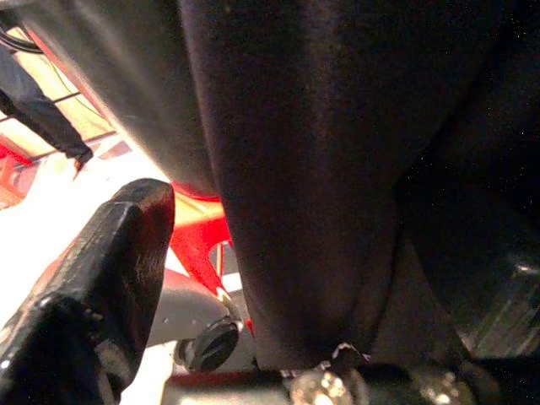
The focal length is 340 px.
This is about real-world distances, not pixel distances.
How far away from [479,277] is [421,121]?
3.3 cm

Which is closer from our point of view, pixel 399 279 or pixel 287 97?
pixel 287 97

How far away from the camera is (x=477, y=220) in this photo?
0.068 metres

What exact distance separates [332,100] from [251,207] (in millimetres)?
32

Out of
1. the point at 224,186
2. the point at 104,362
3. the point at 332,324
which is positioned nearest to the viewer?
the point at 104,362

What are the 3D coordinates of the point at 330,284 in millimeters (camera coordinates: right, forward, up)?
(18, 104, -26)

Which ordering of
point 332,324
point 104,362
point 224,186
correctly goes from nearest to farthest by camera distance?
point 104,362 < point 224,186 < point 332,324

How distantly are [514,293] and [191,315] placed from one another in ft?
1.165

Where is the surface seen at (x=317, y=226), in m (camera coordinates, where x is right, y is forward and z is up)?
(0.012, 0.084, -0.007)

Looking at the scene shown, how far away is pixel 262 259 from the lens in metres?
0.097

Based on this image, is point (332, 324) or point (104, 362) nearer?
point (104, 362)

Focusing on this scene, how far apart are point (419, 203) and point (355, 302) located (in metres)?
0.050

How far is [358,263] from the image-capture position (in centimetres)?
9.7

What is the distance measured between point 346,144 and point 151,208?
4.5cm

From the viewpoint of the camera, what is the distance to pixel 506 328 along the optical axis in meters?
0.061

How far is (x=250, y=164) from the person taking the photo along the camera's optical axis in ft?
0.237

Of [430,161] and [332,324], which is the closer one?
[430,161]

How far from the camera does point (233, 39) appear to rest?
0.194 feet

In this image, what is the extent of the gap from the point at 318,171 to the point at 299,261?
0.110 ft

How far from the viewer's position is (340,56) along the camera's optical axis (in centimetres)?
7.2

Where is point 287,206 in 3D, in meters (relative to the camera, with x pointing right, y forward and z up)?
(0.004, 0.079, -0.002)

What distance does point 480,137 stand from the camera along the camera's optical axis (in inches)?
2.94

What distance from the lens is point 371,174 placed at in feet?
0.250
